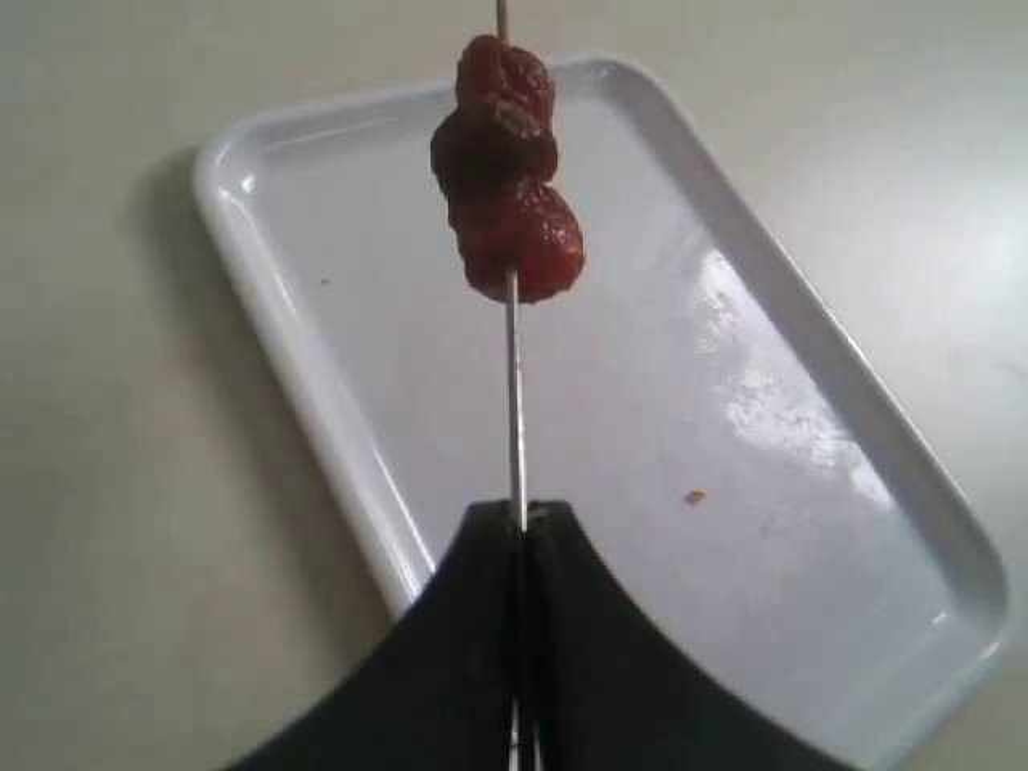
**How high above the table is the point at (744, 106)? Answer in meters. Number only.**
0.000

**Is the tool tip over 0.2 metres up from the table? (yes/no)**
No

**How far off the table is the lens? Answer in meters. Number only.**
0.215

